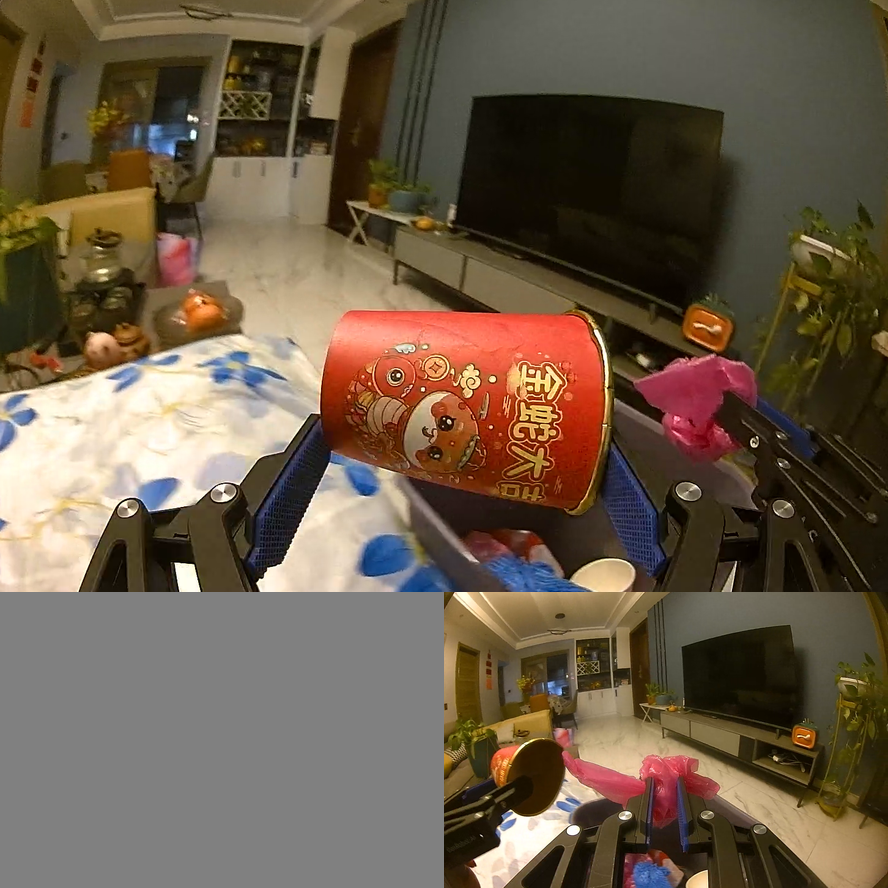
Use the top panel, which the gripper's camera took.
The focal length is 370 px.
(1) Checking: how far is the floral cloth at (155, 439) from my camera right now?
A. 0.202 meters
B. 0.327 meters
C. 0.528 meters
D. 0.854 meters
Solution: A
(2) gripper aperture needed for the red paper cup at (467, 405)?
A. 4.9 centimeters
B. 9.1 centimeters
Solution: A
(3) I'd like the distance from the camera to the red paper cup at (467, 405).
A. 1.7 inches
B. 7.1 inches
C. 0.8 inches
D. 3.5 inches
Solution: D
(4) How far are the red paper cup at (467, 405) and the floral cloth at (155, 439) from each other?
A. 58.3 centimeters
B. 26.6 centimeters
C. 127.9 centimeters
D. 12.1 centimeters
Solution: B
